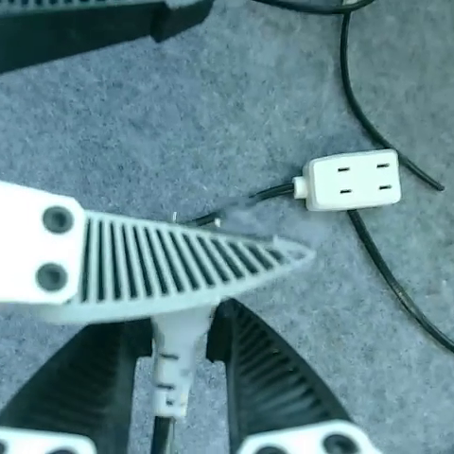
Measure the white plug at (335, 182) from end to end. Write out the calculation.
Physical size ~ 6.2 cm
Edge pixels: (294, 187), (398, 176)
Size in pixels = sqrt((398 - 294)**2 + (187 - 176)**2) = 105 px
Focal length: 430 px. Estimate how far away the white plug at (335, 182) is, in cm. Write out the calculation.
Distance = focal length * physical size / size in pixels = 430 * 6.2 / 105 = 25.4 cm
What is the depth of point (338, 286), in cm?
25.6
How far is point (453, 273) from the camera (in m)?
0.263
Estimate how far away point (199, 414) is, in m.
0.246
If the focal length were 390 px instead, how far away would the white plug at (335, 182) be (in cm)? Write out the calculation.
Distance = focal length * physical size / size in pixels = 390 * 6.2 / 105 = 23.0 cm
